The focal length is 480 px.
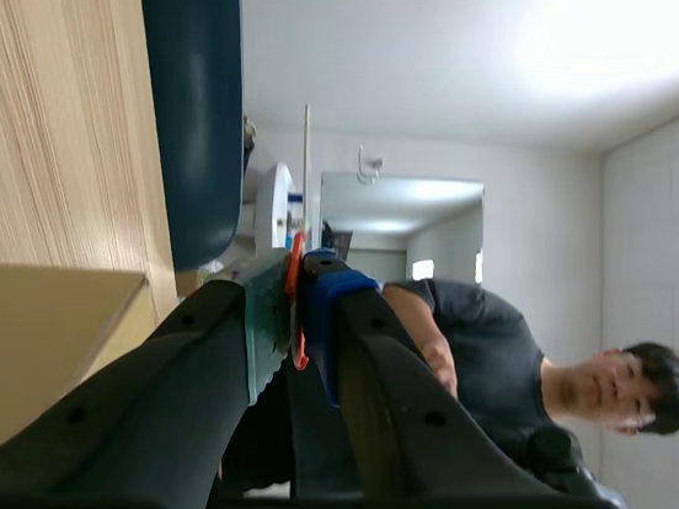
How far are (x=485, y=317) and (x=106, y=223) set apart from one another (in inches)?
36.20

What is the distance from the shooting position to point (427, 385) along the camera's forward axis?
74 mm

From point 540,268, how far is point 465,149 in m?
0.830

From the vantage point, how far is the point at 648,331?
7.856 ft

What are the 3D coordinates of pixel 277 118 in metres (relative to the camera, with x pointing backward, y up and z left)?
(-2.699, 0.761, 0.348)

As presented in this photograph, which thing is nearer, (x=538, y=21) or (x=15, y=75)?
(x=15, y=75)

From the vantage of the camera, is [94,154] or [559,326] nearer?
[94,154]

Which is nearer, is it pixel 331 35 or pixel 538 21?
pixel 538 21

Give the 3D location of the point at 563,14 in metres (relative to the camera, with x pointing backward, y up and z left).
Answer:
(-1.605, 0.814, -0.759)

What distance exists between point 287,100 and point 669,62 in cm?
167.7

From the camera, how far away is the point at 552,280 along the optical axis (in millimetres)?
2802

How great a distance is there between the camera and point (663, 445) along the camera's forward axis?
2.258m

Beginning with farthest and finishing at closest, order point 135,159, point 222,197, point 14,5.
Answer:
point 222,197
point 135,159
point 14,5

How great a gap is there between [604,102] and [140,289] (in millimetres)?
2493

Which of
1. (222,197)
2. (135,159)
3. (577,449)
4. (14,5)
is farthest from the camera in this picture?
(577,449)

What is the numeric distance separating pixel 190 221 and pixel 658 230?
250.7cm

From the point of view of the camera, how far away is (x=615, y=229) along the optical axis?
2680 mm

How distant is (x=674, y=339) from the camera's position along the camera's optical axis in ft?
7.292

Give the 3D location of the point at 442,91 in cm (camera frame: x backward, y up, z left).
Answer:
(-225.1, 76.5, -48.1)

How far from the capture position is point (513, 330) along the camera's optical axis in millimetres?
1139

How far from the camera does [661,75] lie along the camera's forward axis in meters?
1.927

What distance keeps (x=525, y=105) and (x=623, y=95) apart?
0.413 meters

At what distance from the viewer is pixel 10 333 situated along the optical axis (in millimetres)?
164
